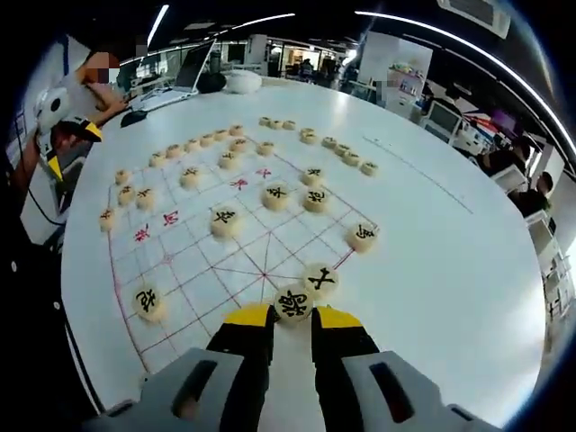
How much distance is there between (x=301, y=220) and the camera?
0.601 feet

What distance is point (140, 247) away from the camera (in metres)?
0.14

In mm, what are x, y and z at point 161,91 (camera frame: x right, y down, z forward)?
(-726, -698, 684)

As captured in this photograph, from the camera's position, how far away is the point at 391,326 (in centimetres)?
11.7

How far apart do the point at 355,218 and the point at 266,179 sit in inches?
4.35

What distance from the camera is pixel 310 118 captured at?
16.24 inches

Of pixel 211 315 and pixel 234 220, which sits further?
pixel 234 220

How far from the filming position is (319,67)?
4267 millimetres

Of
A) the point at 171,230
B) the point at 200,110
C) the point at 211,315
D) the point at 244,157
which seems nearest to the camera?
the point at 211,315

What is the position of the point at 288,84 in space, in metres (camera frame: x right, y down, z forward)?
(-0.024, -0.743, 0.871)

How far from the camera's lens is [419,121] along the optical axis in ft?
7.59

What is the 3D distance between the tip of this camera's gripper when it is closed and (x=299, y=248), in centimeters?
4.4

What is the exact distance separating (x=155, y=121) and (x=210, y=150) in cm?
31.4

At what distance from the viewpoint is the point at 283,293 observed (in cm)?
11.9

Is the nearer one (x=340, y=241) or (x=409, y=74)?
(x=340, y=241)

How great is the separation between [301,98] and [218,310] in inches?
26.74

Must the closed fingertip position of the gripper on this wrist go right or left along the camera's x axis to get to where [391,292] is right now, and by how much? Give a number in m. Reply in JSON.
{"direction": "right", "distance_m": 0.074}

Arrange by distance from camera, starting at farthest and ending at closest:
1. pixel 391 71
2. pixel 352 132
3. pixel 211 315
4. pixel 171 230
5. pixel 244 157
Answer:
pixel 391 71 → pixel 352 132 → pixel 244 157 → pixel 171 230 → pixel 211 315

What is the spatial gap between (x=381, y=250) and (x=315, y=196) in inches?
3.37

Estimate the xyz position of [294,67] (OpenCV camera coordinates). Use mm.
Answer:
(58, -4587, 4508)

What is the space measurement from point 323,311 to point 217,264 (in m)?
0.09

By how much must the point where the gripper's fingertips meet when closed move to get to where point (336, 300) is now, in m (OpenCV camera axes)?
(0.022, 0.008, 0.005)

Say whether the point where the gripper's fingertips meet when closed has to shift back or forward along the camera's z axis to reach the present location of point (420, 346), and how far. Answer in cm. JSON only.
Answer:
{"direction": "back", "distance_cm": 2.5}

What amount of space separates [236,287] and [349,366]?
0.10m

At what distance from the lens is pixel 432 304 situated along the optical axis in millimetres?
129

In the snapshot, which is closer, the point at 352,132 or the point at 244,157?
the point at 244,157

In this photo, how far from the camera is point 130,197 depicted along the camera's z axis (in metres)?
0.17
